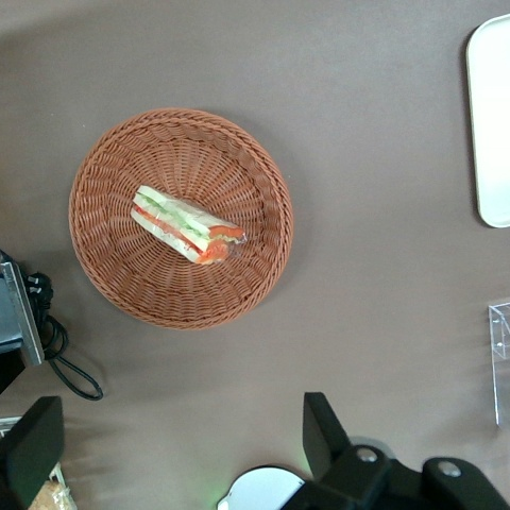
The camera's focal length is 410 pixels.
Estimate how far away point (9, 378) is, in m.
0.615
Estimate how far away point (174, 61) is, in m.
0.527
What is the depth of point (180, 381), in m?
0.674
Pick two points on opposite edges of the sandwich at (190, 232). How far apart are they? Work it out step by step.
Real size ≈ 14.7 cm
Edge pixels: (132, 205), (230, 251)
Size in the image = √((230 - 132)² + (251 - 205)²) = 108 px
